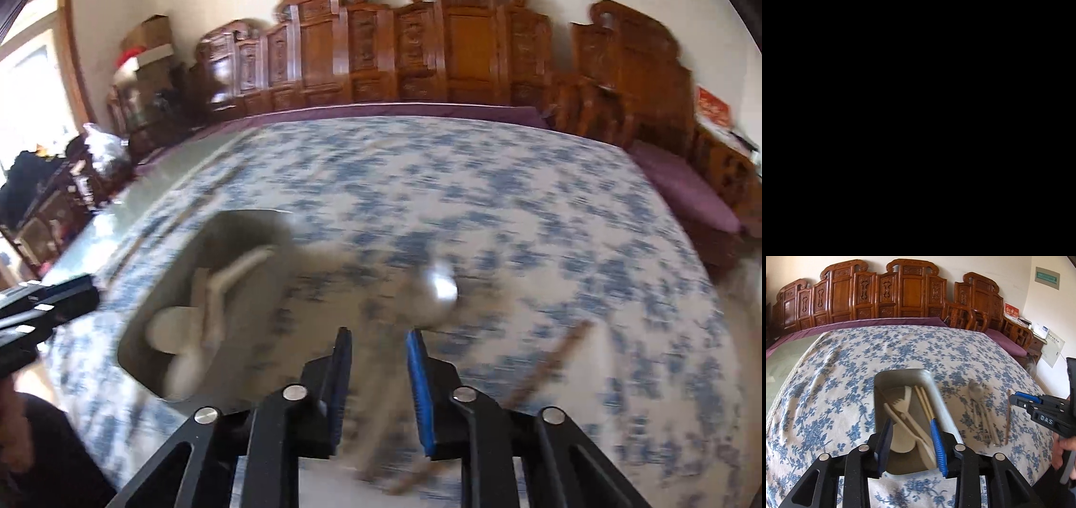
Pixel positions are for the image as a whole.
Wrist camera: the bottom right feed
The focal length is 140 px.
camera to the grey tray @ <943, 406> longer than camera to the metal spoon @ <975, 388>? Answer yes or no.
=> no
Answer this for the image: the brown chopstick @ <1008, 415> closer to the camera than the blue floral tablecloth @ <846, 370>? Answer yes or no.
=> yes
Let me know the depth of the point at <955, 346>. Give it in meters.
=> 0.555 meters
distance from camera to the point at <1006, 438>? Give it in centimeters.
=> 24.6 centimeters
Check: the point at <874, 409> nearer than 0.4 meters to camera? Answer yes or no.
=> yes
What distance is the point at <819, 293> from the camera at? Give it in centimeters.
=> 87.2 centimeters
